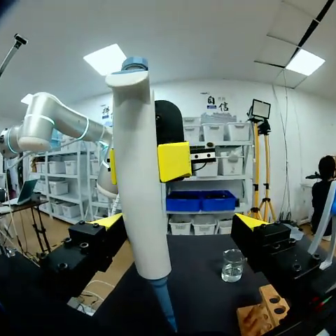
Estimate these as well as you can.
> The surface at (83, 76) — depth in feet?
6.3 feet.
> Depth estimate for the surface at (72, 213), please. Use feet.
7.6 feet.
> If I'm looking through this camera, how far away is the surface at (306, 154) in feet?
6.0 feet.
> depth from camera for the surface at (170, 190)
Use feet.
7.6 feet.
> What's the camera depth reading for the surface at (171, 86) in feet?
7.7 feet.
